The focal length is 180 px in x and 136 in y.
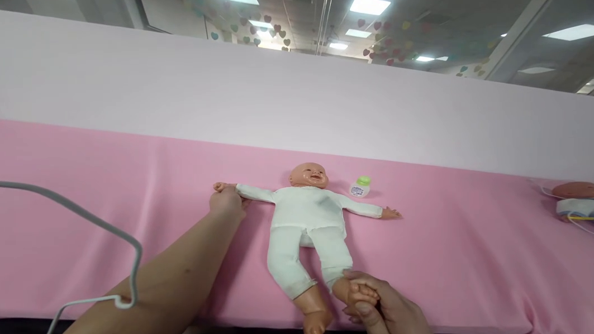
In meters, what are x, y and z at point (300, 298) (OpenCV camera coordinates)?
(0.005, 0.263, 0.247)

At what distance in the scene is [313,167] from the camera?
515 mm

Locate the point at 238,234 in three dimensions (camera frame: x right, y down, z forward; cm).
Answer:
(-12.8, 19.9, 38.4)

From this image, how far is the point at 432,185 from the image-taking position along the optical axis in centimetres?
73.9

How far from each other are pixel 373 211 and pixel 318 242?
211 mm

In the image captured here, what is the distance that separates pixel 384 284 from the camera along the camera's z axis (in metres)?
0.218

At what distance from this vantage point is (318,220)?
368 mm

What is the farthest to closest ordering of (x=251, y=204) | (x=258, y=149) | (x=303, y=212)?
1. (x=258, y=149)
2. (x=251, y=204)
3. (x=303, y=212)

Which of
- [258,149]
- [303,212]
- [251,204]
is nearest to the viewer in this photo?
[303,212]

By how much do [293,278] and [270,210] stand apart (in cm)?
22.3

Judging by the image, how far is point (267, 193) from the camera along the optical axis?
0.478m

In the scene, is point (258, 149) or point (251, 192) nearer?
point (251, 192)

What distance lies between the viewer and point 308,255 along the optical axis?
344 mm

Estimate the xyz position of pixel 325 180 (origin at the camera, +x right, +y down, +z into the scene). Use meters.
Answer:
(0.080, 0.050, 0.488)

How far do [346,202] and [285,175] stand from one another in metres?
0.256

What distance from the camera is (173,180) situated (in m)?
0.571

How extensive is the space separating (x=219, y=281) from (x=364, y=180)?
0.458 m

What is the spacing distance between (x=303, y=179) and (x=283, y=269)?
0.272 m

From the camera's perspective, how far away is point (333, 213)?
0.394m

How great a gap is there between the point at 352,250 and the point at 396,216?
7.83 inches

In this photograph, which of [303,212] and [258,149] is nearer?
[303,212]

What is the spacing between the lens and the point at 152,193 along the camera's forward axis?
1.661 ft
